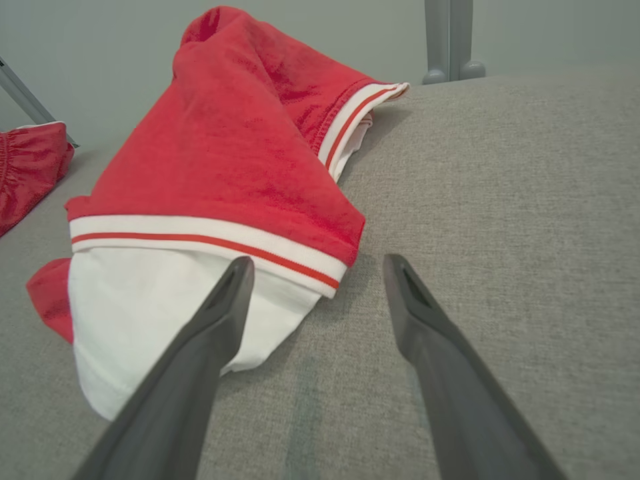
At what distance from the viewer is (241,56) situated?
0.186 m

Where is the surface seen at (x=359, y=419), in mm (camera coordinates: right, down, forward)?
(16, 71, 130)

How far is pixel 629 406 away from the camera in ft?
0.363

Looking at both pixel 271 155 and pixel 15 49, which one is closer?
pixel 271 155

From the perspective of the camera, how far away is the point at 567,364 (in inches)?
4.86

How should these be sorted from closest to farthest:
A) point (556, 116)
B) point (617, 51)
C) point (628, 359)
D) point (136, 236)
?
point (628, 359), point (136, 236), point (556, 116), point (617, 51)

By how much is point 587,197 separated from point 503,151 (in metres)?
0.056

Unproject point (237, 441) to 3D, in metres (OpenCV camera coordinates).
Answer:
(-0.035, 0.085, 0.136)

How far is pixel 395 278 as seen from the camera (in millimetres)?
99

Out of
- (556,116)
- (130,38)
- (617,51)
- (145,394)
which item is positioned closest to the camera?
(145,394)

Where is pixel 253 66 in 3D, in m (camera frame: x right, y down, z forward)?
(-0.039, -0.101, 0.188)

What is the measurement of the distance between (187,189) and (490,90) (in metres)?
0.245

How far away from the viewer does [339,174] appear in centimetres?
22.1

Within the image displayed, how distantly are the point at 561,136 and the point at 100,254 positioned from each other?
271mm

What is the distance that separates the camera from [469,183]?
195 millimetres

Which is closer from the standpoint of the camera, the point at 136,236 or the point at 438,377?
the point at 438,377

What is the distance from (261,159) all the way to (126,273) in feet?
0.279

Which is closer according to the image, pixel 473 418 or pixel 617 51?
pixel 473 418

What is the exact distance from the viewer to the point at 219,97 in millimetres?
173

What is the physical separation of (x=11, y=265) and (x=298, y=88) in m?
0.303

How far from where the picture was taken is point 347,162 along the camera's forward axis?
0.791 feet

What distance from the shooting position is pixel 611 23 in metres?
0.457

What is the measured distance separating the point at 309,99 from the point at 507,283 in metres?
0.168
